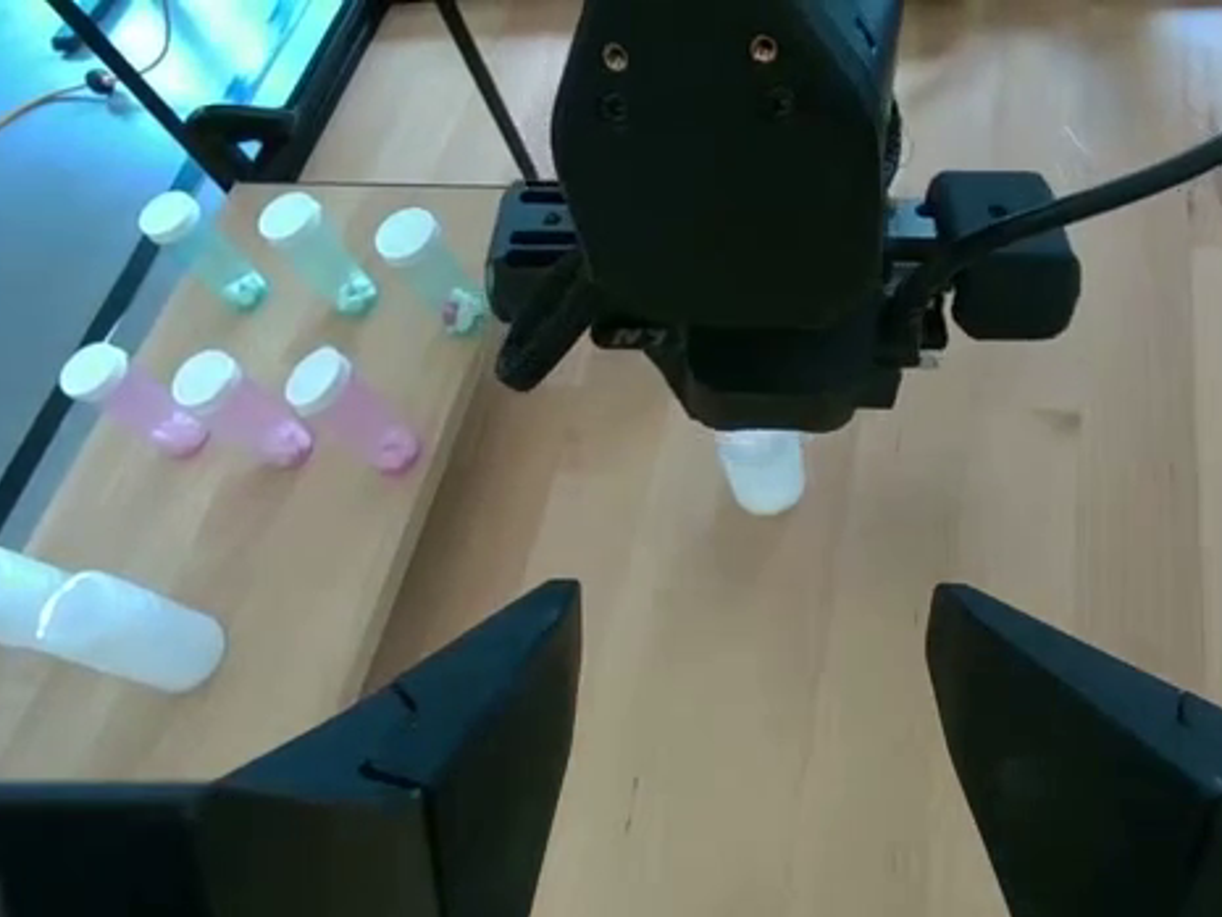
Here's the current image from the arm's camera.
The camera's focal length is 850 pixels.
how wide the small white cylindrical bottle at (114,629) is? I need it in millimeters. 33
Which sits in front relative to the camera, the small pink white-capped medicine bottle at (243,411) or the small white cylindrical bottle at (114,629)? small white cylindrical bottle
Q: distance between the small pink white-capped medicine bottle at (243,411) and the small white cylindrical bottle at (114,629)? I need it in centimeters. 10
